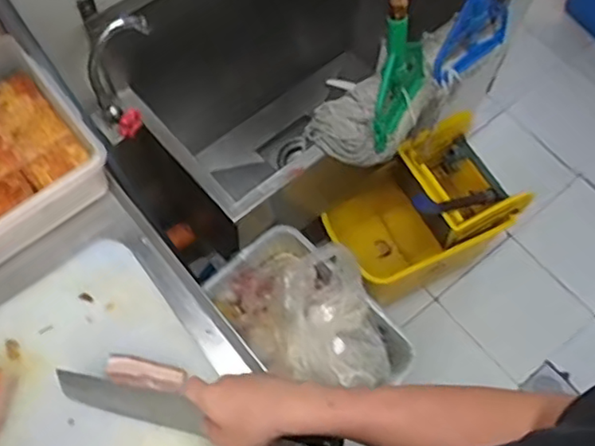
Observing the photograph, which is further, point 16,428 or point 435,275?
point 435,275

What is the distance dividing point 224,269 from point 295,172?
0.29 meters

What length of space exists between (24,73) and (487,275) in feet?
4.15

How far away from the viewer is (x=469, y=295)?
1.67 meters

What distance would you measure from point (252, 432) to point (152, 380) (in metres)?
0.18

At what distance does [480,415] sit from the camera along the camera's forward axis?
51.5 cm

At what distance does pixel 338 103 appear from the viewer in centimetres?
107.8

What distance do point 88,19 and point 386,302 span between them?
1.07 meters

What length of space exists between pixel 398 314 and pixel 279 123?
60.7 cm

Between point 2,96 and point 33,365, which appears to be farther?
point 2,96

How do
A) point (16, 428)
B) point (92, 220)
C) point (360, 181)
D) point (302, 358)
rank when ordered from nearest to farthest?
point (16, 428), point (92, 220), point (302, 358), point (360, 181)

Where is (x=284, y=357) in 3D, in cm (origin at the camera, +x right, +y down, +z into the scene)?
(-2.2, 23.1, 106.9)

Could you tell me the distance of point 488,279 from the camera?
66.48 inches

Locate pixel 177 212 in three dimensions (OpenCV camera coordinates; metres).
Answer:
(-0.272, -0.024, 1.393)

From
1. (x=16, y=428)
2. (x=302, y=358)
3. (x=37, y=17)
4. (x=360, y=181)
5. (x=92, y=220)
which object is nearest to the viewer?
(x=16, y=428)

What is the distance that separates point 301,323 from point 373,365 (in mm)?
174

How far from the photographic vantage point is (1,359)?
73.7 cm

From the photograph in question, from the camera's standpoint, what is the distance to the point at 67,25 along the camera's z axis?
3.143ft

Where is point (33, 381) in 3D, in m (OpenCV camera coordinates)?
(-0.312, 0.188, 0.724)

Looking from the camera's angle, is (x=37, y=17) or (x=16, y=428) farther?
(x=37, y=17)

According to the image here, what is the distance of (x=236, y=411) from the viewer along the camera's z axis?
1.995 ft

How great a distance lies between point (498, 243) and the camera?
5.603ft

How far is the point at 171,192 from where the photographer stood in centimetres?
135.8
